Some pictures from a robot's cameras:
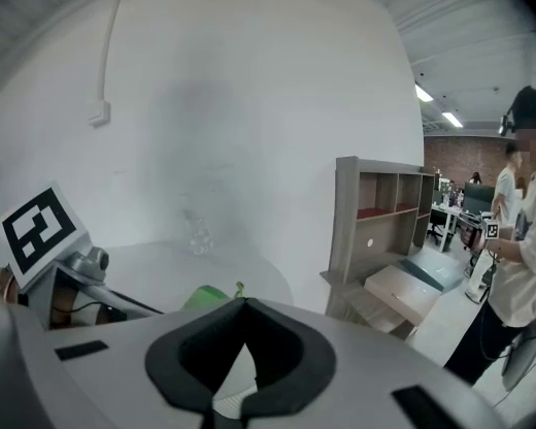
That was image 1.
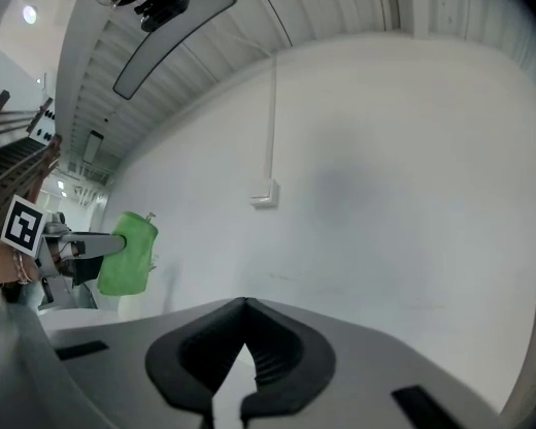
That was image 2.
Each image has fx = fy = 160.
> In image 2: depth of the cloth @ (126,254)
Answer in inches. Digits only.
7.7
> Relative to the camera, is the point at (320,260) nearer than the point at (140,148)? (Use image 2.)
Yep
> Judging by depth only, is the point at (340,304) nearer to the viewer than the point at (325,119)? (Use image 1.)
Nope
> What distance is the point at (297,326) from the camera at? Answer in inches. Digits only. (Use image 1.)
2.7
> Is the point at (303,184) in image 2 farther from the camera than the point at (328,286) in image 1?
Nope
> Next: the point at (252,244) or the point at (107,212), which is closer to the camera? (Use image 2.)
point at (252,244)
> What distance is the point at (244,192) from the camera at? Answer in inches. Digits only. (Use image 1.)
24.3
